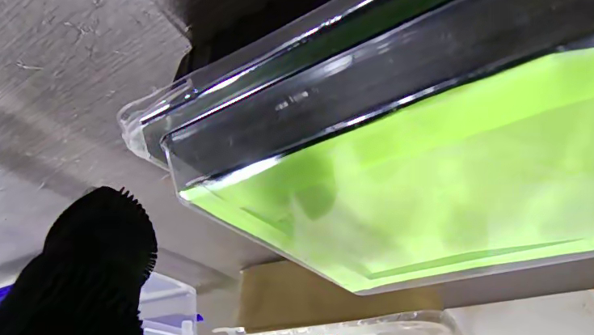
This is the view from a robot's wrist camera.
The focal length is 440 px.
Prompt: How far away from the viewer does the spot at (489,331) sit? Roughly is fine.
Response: The spot at (489,331) sits 0.43 meters from the camera.

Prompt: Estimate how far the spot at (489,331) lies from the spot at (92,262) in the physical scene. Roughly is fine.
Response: Measured in 3D, the distance from the spot at (92,262) to the spot at (489,331) is 0.44 meters.

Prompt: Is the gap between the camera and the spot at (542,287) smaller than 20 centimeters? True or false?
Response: False.

